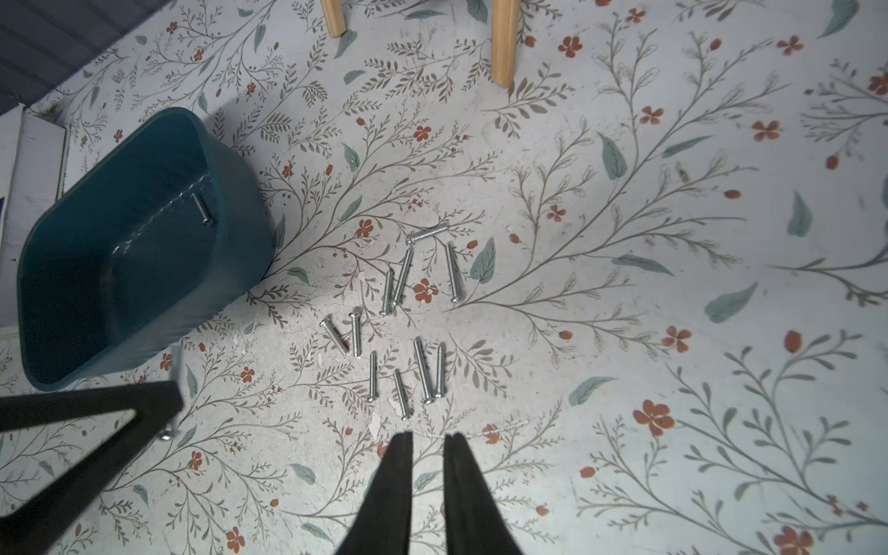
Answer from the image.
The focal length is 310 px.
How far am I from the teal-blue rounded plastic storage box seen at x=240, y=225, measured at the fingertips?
Approximately 23.2 centimeters.
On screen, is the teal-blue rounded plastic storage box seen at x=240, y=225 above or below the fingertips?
Above.
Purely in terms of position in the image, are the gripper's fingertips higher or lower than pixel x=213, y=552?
Higher.
